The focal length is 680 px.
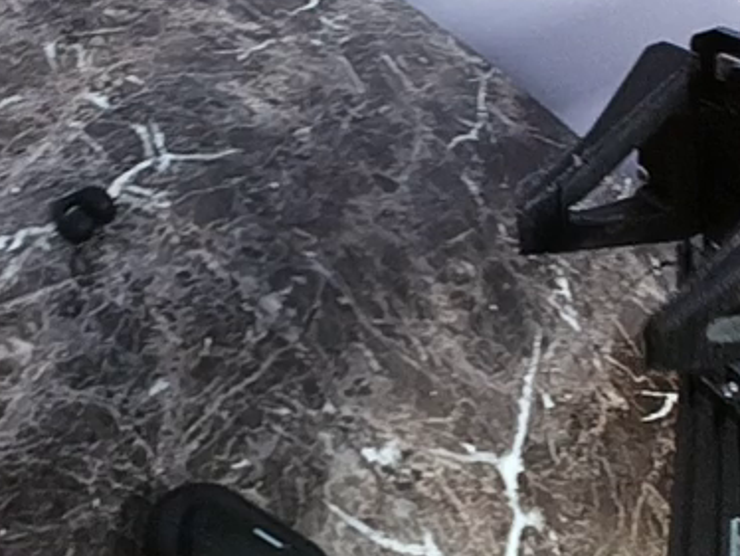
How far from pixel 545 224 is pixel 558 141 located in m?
0.43

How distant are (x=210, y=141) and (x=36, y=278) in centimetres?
13.0

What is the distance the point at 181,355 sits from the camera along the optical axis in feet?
0.82

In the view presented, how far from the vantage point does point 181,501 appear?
0.20 m

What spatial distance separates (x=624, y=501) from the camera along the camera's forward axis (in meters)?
0.33

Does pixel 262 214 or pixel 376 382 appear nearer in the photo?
pixel 376 382

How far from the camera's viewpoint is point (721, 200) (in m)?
0.20

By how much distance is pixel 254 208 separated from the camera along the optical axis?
1.055 ft

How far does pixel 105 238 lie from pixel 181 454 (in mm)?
97

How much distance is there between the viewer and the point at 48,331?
224mm

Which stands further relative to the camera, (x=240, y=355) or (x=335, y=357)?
(x=335, y=357)

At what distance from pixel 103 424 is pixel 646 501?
0.924ft

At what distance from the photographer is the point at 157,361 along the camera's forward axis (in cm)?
24.3

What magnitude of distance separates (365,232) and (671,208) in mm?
178

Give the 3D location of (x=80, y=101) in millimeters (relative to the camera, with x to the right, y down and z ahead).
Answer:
(-141, -86, 304)

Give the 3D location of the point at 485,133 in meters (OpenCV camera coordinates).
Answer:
(0.090, -0.111, 0.512)

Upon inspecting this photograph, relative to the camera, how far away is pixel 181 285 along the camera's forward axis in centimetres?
27.1

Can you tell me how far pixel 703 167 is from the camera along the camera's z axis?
20.4cm

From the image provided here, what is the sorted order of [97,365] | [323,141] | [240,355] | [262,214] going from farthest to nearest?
[323,141] > [262,214] > [240,355] > [97,365]

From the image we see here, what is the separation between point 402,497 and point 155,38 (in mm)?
287

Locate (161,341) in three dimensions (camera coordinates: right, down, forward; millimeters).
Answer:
(-79, 24, 249)

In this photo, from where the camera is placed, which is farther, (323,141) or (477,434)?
(323,141)

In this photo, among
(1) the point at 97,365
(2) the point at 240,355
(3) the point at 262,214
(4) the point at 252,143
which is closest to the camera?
(1) the point at 97,365
